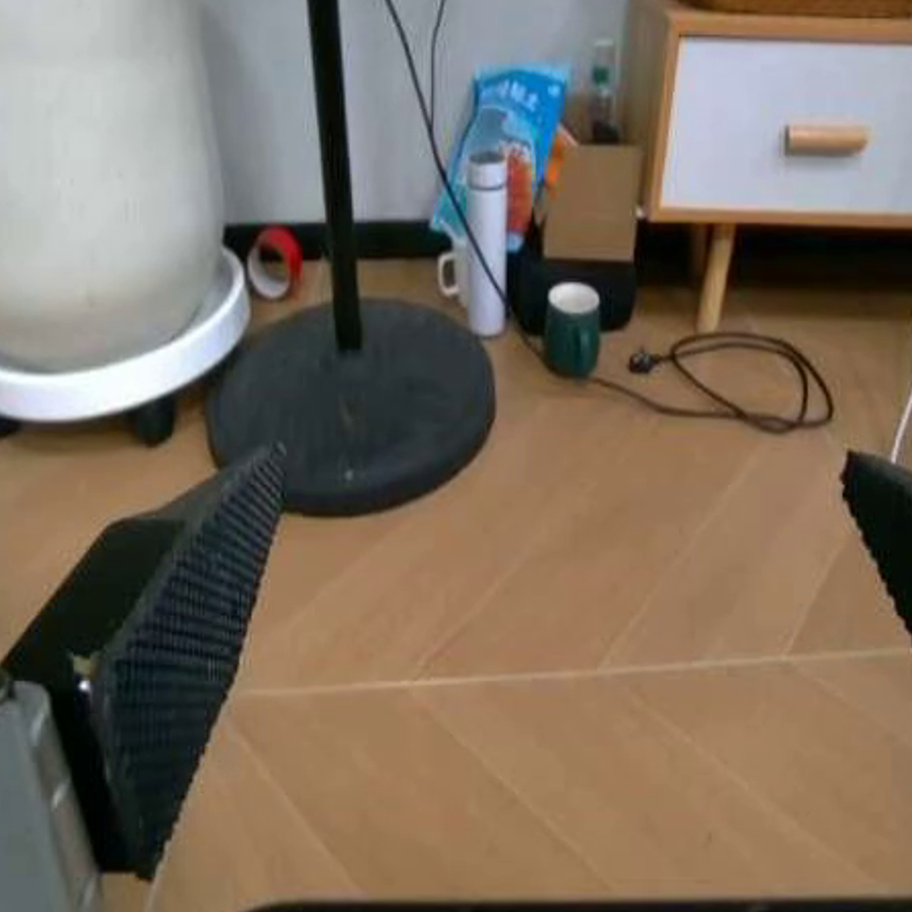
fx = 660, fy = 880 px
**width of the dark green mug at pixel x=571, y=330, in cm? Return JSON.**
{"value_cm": 8.6}

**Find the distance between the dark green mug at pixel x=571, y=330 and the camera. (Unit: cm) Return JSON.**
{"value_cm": 101.8}

